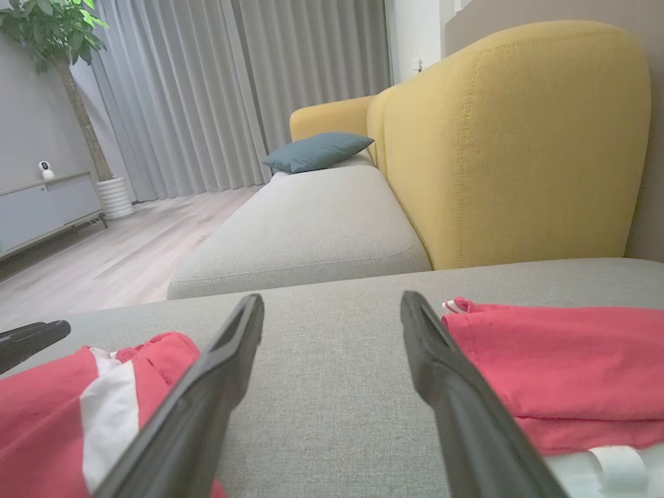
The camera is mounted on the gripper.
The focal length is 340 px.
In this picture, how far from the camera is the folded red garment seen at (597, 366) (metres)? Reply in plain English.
Close to 0.23 metres.
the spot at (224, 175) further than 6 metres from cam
nope
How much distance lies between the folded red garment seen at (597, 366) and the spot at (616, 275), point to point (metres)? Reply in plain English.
I'd say 0.25 metres.
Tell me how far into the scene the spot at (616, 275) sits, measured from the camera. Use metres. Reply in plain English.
Estimated at 0.42 metres.
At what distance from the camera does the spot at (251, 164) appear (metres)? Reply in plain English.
Looks like 3.90 metres.
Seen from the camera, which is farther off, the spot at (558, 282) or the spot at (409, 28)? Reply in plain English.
Probably the spot at (409, 28).
